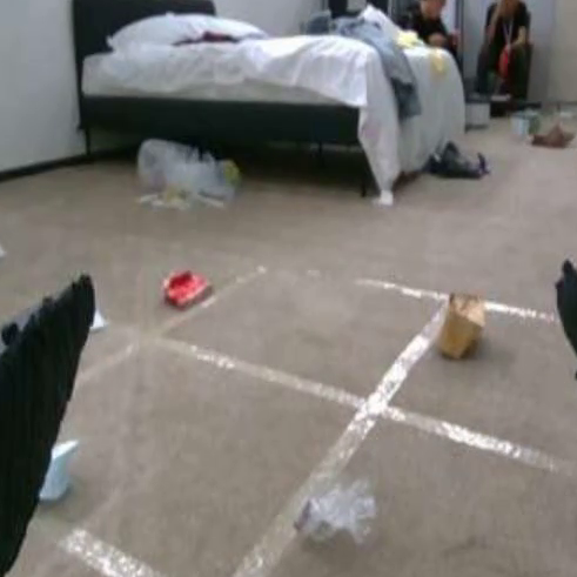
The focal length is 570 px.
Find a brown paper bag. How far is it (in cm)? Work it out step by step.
Position in the image: (464, 326)
Edges: (454, 359), (471, 295)
Span in pixels = √((471 - 454)² + (359 - 295)²) = 66 px
True span ≈ 15.2 cm
Depth = focal length · true span / span in pixels = 570 · 15.2 / 66 = 131.3 cm
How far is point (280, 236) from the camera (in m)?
2.220
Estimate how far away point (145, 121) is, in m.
3.405
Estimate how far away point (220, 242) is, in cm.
213.6
